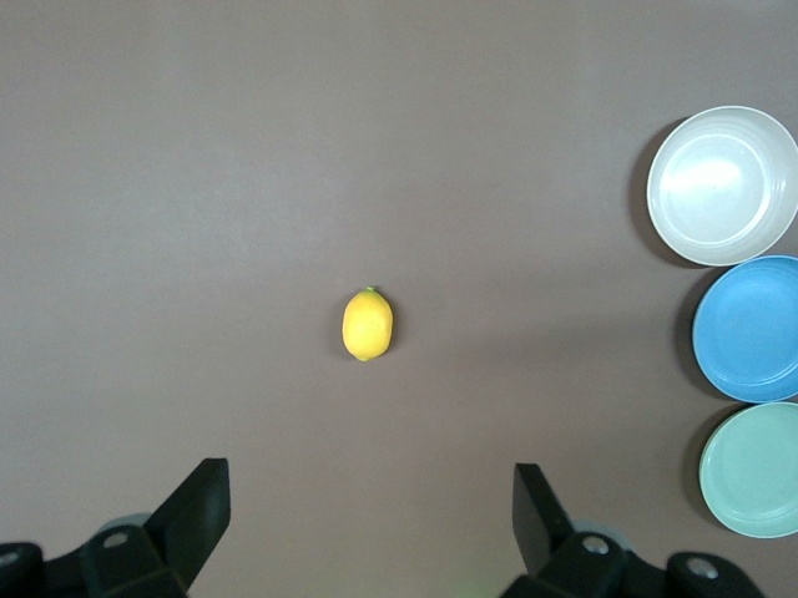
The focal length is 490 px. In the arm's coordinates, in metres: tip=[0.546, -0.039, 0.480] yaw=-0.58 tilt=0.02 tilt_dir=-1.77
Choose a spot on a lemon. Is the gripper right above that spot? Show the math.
Lemon: pixel (367, 314)
Spot straight below the gripper: (393, 318)
Gap right in the image ≈ -0.030 m
Gap up in the image ≈ 0.008 m
Image right, in the arm's axes = (cos(yaw), sin(yaw)) = (cos(-0.58), sin(-0.58)) = (0.836, -0.548)
Image up, in the arm's axes = (-sin(yaw), cos(yaw)) = (0.548, 0.836)
Move = gap right · image right + gap up · image up = -0.030 · (0.836, -0.548) + 0.008 · (0.548, 0.836) = (-0.021, 0.023) m
Goal = tip + move = (0.546, -0.039) + (-0.021, 0.023) = (0.525, -0.016) m
Length of the move = √((-0.021)² + 0.023²) = 0.031 m
Lined up (within 0.02 m)? 0.031 ≥ 0.02, so no
